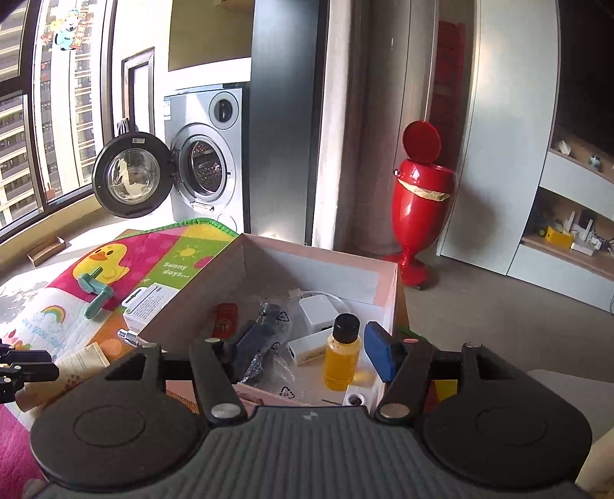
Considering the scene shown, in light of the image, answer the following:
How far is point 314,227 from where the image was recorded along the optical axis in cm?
130.2

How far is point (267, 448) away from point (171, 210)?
6.317ft

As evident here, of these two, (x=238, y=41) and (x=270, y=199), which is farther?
(x=238, y=41)

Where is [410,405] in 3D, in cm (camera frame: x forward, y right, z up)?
(5.8, 2.3, -3.5)

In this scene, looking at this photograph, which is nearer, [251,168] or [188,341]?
[188,341]

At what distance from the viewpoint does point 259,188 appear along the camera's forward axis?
1324mm

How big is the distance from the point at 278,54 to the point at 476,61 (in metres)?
0.948

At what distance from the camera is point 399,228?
1167 millimetres

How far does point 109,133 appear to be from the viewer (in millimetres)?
1684

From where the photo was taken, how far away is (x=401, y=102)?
1084 mm

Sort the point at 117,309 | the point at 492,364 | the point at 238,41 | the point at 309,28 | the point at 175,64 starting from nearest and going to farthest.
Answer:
the point at 492,364 < the point at 117,309 < the point at 309,28 < the point at 175,64 < the point at 238,41

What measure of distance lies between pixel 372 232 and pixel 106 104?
2.158 meters

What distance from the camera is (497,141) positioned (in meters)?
1.113

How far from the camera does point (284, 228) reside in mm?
1379

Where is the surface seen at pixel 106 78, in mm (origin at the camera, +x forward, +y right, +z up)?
(1419, -1557, 1372)

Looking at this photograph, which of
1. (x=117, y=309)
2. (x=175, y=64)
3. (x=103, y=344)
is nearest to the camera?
(x=103, y=344)

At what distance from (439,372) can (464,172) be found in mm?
1493

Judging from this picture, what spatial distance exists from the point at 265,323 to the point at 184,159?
1516 millimetres

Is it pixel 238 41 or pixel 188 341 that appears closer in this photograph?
pixel 188 341

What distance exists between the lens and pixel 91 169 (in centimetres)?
177.8

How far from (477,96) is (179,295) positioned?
1495 millimetres

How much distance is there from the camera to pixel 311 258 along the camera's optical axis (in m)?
0.342

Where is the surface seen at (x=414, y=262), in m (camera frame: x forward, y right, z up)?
(1.328, 0.502, -0.019)
